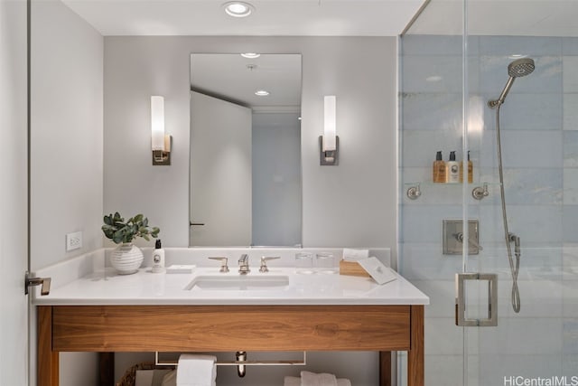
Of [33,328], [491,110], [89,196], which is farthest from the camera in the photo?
[89,196]

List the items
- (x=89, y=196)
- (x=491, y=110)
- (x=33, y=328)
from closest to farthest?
(x=491, y=110)
(x=33, y=328)
(x=89, y=196)

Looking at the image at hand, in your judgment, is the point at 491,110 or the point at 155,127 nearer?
the point at 491,110

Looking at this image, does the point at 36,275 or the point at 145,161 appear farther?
the point at 145,161

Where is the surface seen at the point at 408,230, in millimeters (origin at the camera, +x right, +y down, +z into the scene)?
(613, 190, 1962)

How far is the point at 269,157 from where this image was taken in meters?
2.11

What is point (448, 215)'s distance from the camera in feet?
4.79

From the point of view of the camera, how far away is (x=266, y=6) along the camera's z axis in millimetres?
1788

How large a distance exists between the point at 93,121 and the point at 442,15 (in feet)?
5.70

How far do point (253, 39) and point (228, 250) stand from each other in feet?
3.84

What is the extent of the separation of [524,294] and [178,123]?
1.78m

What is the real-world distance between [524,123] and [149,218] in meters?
1.79

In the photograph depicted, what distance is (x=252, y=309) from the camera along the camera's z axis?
1.51 metres

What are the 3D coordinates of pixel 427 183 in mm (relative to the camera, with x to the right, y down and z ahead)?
(606, -43, 1676)

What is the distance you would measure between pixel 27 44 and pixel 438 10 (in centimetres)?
165

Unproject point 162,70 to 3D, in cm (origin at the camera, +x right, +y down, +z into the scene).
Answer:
(-70, -67, 210)

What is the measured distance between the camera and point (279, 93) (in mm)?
2109

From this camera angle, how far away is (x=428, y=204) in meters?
1.67

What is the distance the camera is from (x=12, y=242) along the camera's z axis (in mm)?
1380

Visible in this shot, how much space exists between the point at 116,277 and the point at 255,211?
764mm

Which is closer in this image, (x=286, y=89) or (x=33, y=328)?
(x=33, y=328)

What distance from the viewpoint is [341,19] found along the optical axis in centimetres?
191

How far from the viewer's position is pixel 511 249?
112 cm
